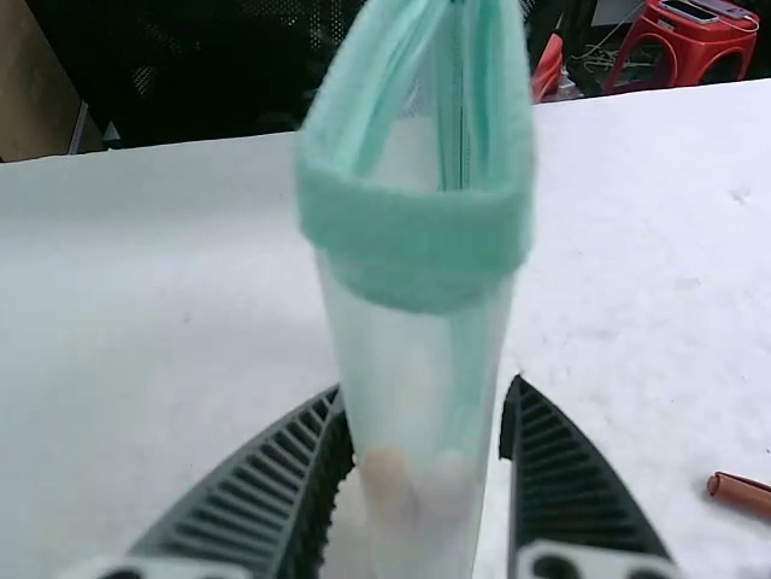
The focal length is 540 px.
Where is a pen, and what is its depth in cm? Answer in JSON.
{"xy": [737, 490], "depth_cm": 25.9}
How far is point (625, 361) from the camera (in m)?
0.325
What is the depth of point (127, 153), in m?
0.472
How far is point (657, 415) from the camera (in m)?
0.299
